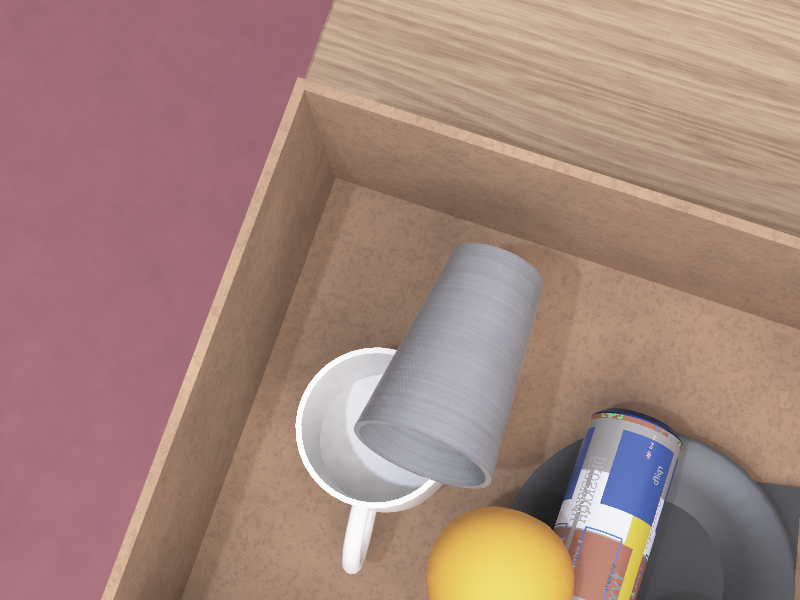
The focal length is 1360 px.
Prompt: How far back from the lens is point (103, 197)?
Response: 1.743 meters

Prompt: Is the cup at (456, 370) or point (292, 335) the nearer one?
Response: The cup at (456, 370)

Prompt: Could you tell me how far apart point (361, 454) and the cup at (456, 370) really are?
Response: 0.172 meters

